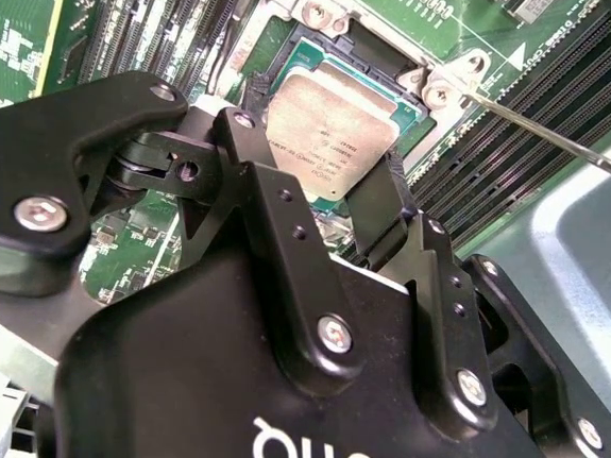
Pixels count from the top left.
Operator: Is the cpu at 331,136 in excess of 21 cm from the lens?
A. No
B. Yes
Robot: A
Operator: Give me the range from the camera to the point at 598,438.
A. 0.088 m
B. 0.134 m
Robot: A
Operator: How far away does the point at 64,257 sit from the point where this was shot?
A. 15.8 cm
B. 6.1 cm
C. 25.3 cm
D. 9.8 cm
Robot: B
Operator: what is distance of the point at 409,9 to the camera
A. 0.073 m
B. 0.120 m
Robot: B
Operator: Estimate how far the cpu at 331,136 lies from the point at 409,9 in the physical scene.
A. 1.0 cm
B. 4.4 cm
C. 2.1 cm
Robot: B
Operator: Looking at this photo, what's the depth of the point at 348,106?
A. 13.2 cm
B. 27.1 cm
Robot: A
